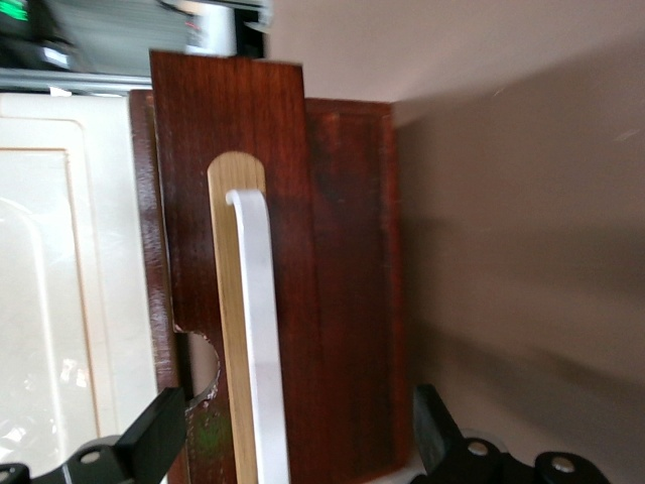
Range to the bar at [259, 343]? That's 0.183 m.
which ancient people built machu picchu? the inca built machu picchu in the 15th century.
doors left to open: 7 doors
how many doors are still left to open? 7 doors
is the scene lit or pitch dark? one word lit
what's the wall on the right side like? it's a plain pinkish-brown wall with some shadows across it.
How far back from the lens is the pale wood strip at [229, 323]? The depth is 0.202 m.
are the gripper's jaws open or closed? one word open
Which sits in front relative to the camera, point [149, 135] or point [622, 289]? Going with point [622, 289].
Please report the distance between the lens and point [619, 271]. It's 0.167 m away.
